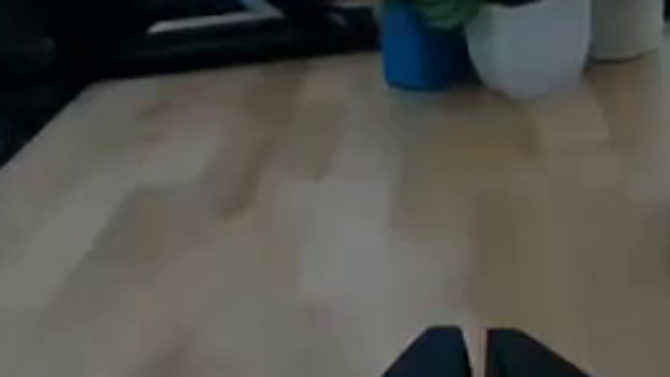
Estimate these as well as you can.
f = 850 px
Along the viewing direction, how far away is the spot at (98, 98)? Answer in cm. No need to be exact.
78 cm.
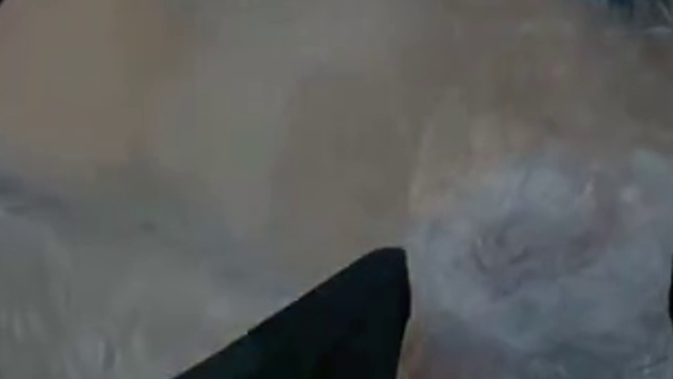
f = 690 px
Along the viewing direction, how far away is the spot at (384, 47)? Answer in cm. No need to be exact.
35 cm.
